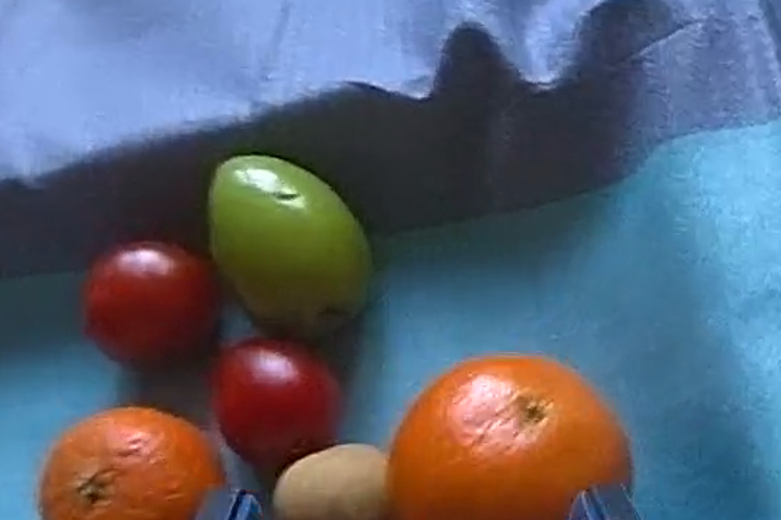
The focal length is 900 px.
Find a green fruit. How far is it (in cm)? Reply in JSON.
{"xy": [284, 242], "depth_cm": 19.3}
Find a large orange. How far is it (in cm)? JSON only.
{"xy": [494, 458], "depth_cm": 14.9}
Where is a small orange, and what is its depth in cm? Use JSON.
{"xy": [123, 477], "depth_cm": 16.7}
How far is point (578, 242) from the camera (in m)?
0.196
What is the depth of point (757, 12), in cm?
18.5
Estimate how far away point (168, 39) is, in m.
0.247
